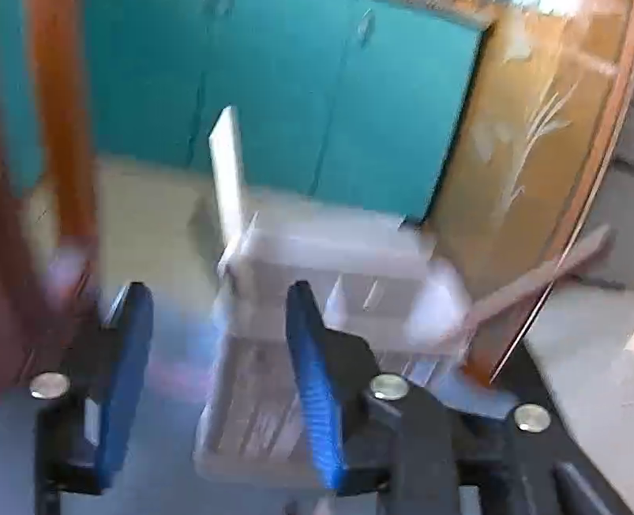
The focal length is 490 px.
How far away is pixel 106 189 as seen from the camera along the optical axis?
4.669 ft

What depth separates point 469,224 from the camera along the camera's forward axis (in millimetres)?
1427

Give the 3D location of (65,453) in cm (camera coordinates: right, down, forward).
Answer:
(-3.6, 3.2, 6.3)

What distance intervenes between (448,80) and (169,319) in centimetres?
135.7

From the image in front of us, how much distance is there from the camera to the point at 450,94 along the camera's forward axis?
1499mm

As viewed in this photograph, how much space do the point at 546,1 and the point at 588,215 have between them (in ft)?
1.973

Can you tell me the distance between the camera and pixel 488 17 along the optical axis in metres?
1.384

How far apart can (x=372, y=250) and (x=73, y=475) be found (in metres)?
0.257

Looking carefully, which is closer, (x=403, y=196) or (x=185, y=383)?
(x=185, y=383)

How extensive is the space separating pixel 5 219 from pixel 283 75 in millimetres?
1353

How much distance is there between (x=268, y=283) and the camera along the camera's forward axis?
0.303m

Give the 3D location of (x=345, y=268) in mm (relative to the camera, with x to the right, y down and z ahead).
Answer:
(18, 7, 308)

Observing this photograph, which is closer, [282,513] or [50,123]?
[50,123]

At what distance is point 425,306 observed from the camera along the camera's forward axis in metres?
0.320

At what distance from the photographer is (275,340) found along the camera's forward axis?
0.801 ft

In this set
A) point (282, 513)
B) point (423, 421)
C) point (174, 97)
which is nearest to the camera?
point (423, 421)

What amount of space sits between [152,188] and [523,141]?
114.7cm

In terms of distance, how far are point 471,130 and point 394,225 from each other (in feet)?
1.496

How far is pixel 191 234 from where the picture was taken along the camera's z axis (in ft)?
4.489

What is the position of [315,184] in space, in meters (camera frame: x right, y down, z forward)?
(-0.004, -0.247, 1.645)

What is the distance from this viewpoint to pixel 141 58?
1.364 m

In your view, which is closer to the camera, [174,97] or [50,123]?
[50,123]

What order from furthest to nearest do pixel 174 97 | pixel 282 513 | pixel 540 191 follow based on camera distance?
pixel 174 97 > pixel 540 191 > pixel 282 513
